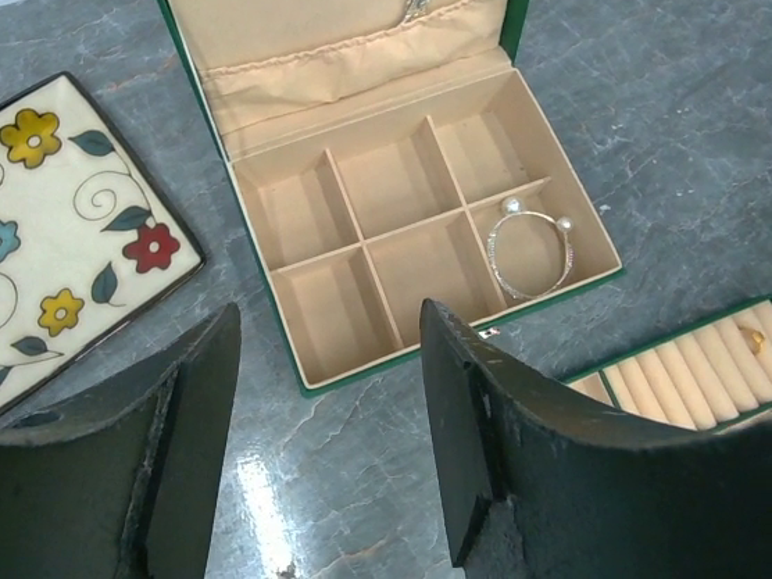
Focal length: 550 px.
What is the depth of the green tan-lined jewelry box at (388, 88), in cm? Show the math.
True size ≈ 23.0 cm
Edges: (221, 152), (518, 39)
Size in pixels = √((518 - 221)² + (152 - 39)²) = 318 px
Distance = focal length · true size / size in pixels = 550 · 23.0 / 318 = 39.8 cm
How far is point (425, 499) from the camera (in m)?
0.373
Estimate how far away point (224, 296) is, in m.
0.412
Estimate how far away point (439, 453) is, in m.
0.124
